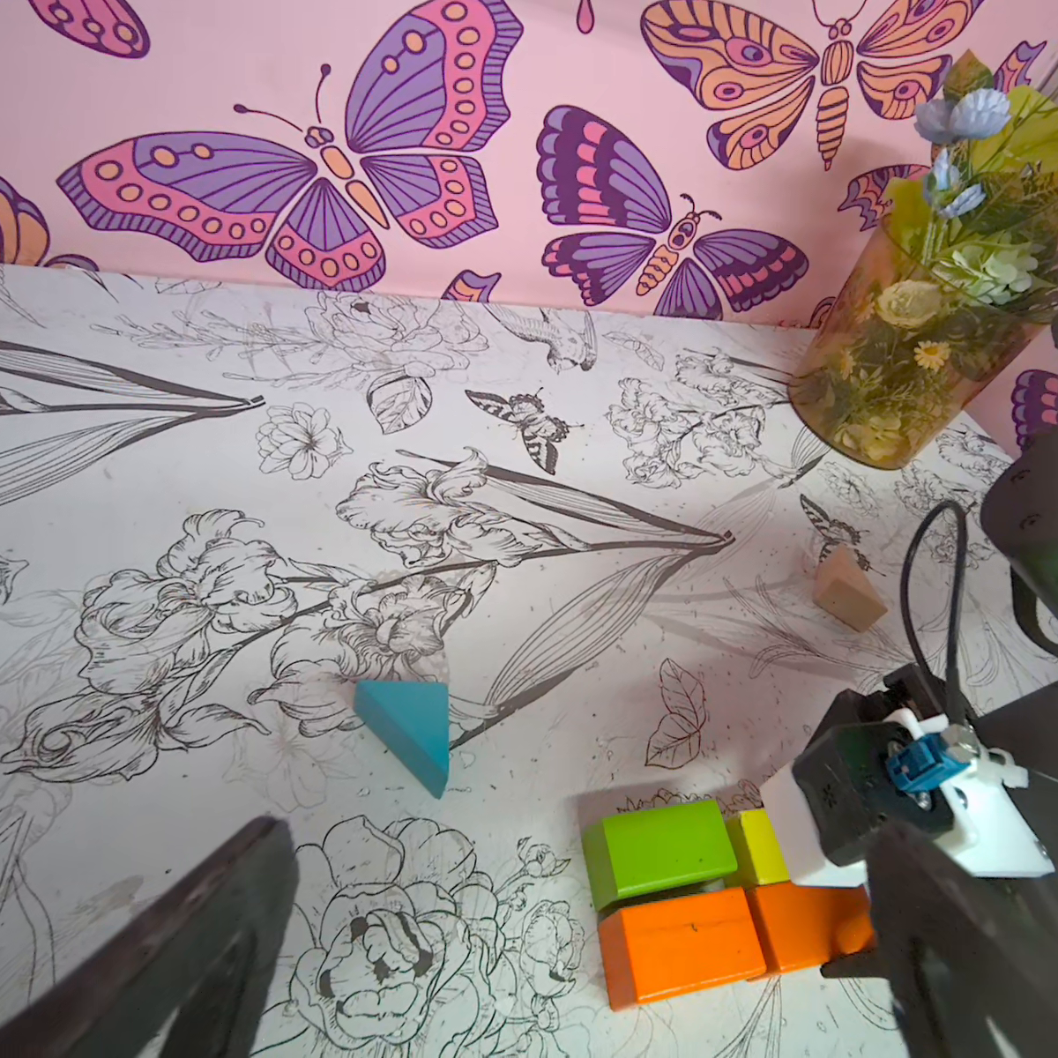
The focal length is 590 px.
[INFO] the green block at 656,850 camera range: 26.0 centimeters
[INFO] est. length of the green block at 656,850: 6.5 centimeters
